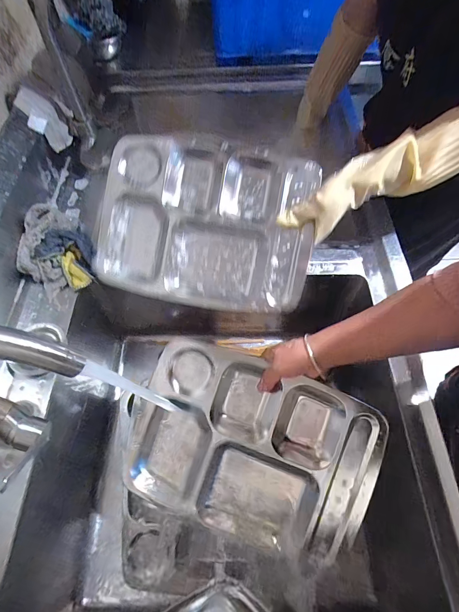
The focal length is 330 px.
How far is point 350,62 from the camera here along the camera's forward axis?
76.9 cm

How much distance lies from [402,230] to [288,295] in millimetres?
380

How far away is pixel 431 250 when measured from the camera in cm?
76.3

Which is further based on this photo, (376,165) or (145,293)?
(145,293)

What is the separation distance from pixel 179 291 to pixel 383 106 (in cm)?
60.3

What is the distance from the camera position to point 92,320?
2.385ft

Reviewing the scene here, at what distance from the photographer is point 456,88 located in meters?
0.684

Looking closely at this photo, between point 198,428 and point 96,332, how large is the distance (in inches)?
14.62

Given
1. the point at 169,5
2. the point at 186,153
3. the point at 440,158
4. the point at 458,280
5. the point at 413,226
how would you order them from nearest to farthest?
1. the point at 458,280
2. the point at 440,158
3. the point at 186,153
4. the point at 413,226
5. the point at 169,5

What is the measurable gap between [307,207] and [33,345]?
40.6 centimetres

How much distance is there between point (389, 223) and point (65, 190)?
0.665 m

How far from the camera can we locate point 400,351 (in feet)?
1.327

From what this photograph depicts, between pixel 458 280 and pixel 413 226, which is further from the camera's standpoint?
pixel 413 226

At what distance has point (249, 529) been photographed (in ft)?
1.577

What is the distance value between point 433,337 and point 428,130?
30.0cm

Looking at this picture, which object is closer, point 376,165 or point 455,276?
point 455,276

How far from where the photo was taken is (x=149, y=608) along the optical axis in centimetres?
52.4

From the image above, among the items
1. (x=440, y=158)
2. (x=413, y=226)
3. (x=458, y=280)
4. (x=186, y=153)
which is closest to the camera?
(x=458, y=280)

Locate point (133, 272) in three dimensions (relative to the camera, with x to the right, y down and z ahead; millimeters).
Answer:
(-165, -58, 561)

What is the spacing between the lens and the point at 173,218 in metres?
0.539

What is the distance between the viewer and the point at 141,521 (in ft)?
1.878

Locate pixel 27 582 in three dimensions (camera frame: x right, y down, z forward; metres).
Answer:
(-0.319, 0.435, 0.513)

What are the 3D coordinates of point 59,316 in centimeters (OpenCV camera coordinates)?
(-28.3, 1.7, 54.1)
